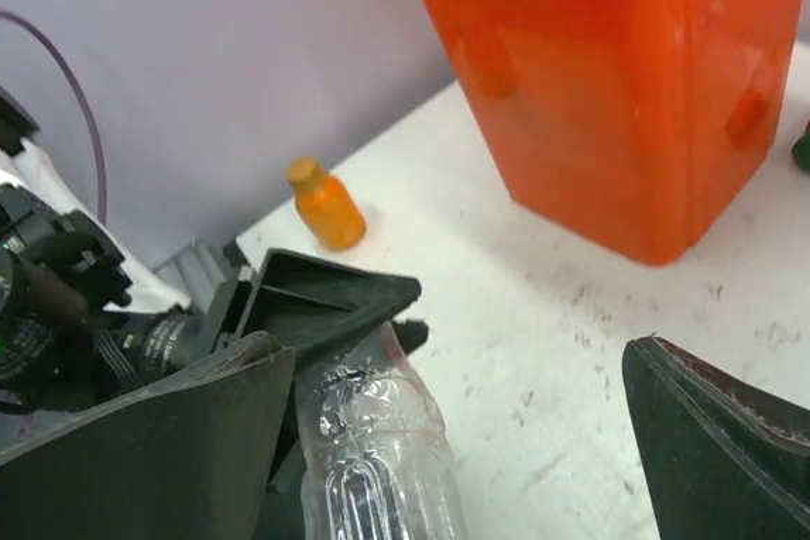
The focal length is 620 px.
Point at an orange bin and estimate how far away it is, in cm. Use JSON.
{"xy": [618, 30], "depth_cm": 39.9}
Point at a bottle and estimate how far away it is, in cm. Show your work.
Location: (328, 212)
Opposite edges: (297, 161), (350, 246)
Size in the image = sqrt((350 - 297)**2 + (246 - 161)**2) = 100 px
Actual size ~ 12.3 cm
Distance = focal length * actual size / size in the image = 620 * 12.3 / 100 = 76.3 cm
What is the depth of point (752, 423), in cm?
8.8
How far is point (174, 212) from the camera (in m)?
0.82
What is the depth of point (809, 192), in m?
0.62
